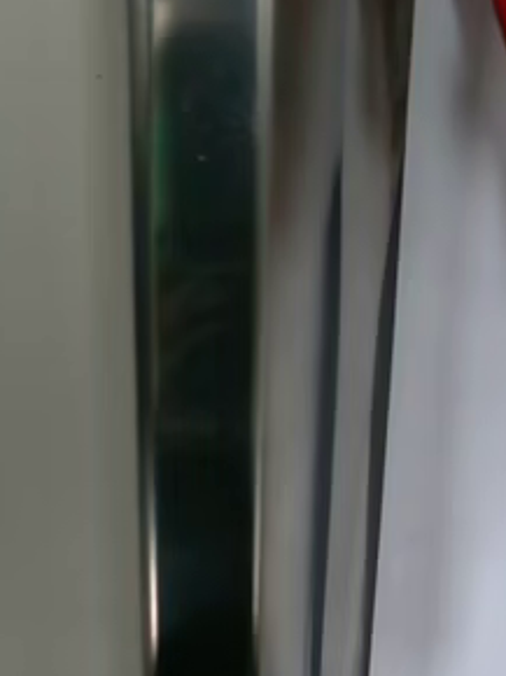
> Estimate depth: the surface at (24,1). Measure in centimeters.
10 centimeters
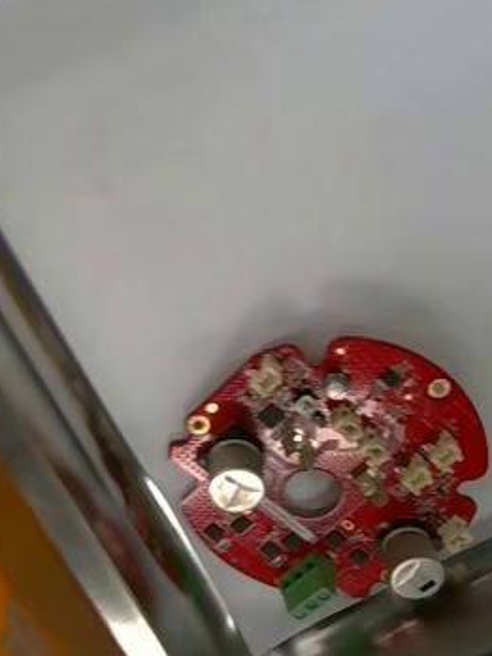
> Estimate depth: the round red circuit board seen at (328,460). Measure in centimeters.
22 centimeters
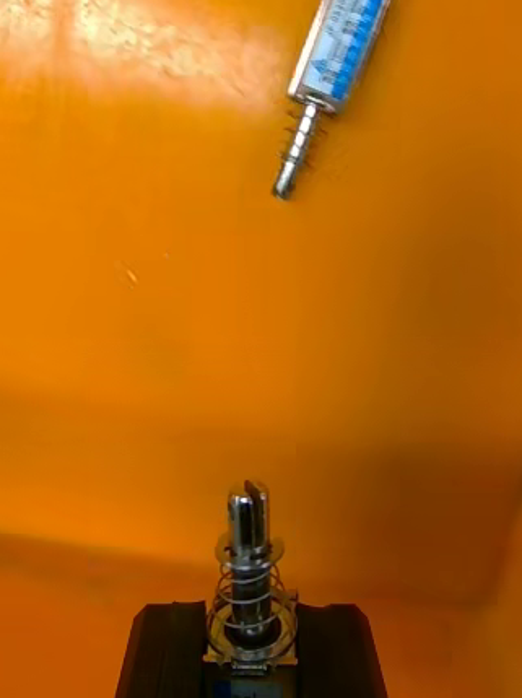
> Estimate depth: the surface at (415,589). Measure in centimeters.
21 centimeters
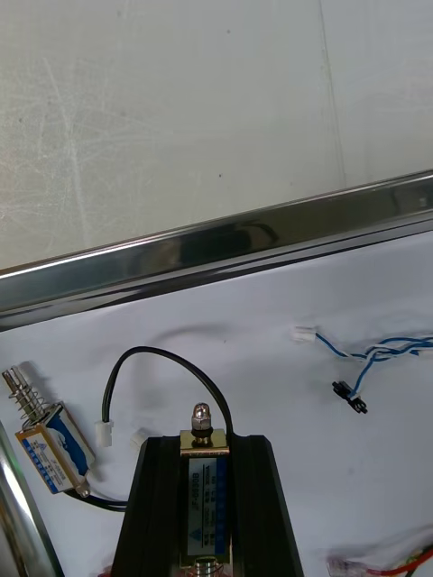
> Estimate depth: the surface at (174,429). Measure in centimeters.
15 centimeters
